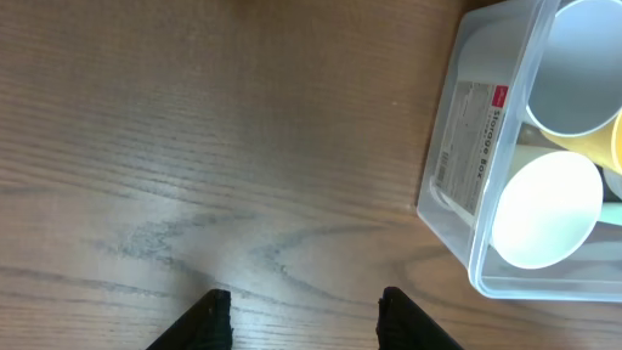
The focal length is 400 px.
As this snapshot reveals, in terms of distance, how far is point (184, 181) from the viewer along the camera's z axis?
0.915ft

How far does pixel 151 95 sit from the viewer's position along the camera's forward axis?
10.11 inches

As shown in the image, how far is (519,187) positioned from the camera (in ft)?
0.781

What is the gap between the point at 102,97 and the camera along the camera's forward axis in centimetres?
25.0

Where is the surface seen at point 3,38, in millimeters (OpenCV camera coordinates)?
(-187, -83, 228)

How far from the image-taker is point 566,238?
0.836 ft

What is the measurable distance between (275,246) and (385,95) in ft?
0.467

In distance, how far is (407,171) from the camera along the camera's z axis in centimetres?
31.6

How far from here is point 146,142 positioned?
0.265m

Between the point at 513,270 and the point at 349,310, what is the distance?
0.464ft

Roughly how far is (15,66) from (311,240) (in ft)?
0.764

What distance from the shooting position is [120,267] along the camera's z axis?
0.941 ft

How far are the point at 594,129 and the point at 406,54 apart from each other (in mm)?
126

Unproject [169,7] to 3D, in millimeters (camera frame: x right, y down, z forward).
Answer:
(-90, -106, 244)

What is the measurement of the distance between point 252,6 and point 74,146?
15.0 cm

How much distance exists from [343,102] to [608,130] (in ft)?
0.537

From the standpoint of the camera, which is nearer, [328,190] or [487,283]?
[487,283]

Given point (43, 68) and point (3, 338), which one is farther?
point (3, 338)

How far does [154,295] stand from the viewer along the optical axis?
0.983ft

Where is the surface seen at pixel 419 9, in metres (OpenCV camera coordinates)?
(0.077, -0.118, 0.280)

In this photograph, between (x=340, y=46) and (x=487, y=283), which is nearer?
(x=487, y=283)
